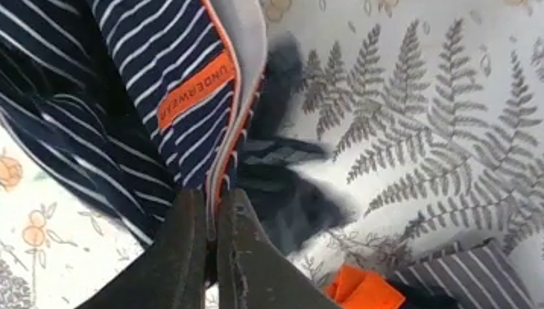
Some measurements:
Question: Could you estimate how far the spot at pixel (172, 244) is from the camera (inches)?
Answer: 4.2 in

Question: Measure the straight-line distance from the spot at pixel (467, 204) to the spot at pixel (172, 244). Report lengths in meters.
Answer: 0.243 m

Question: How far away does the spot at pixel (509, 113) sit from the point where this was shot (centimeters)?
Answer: 31.5 cm

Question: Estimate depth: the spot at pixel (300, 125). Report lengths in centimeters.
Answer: 32.9 cm

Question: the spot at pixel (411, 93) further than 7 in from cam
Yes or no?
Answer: yes

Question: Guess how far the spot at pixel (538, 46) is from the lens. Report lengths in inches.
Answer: 12.2 in

